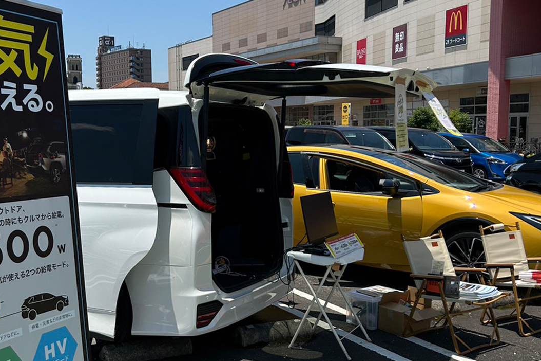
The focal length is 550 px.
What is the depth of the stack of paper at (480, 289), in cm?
461.3
